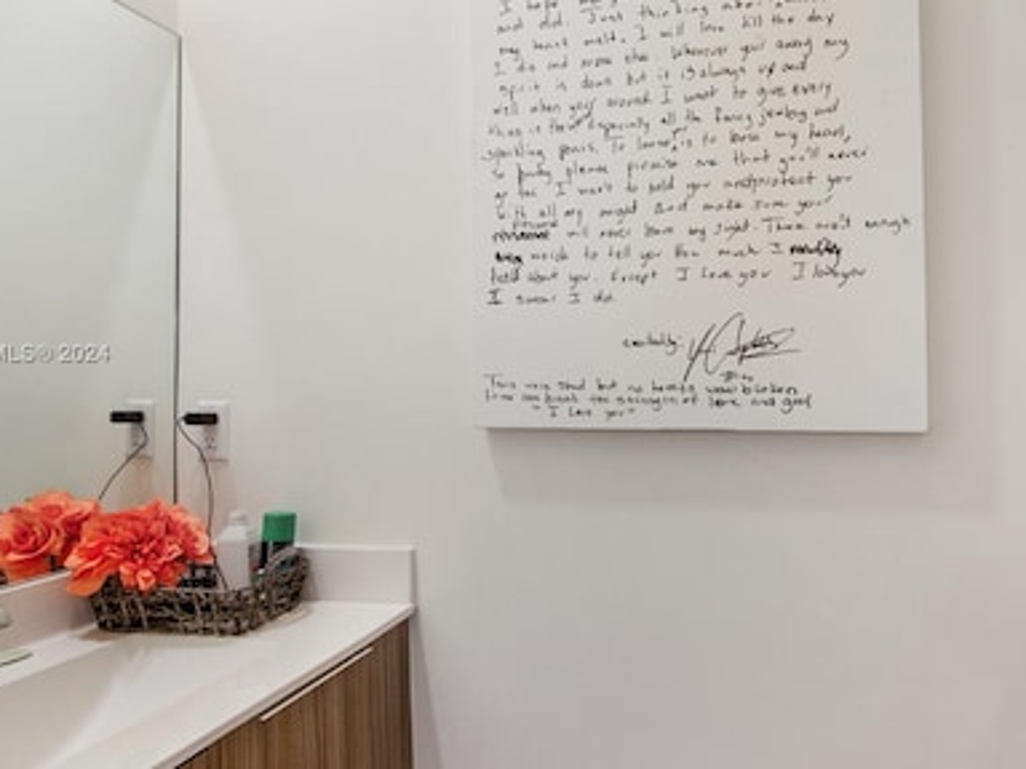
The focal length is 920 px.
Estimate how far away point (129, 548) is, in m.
1.535
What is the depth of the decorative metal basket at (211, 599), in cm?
159.1
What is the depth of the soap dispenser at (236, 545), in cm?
163.3
